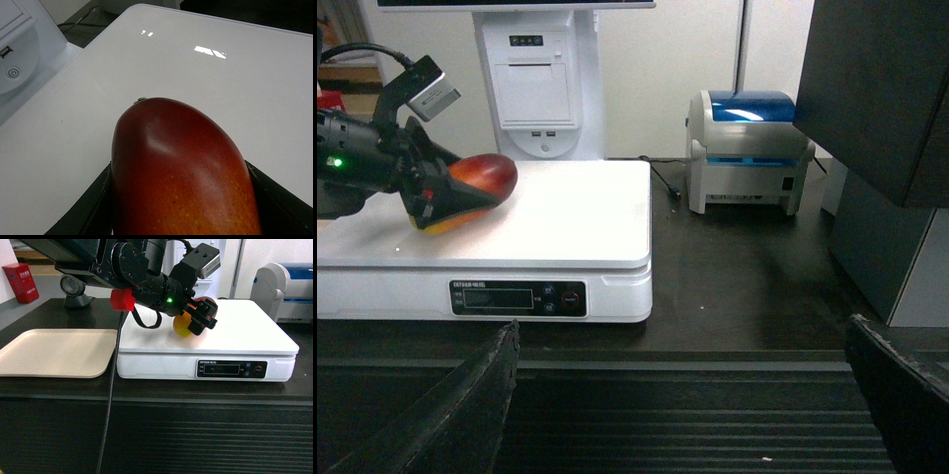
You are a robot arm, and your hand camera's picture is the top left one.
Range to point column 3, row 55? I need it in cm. 19.8 cm.
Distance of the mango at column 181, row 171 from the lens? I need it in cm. 6.8 cm.
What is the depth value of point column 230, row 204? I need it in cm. 6.6 cm.
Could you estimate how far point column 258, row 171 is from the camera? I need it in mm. 85 mm.
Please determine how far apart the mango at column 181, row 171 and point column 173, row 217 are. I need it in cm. 1.5 cm.
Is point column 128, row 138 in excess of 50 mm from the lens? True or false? True.
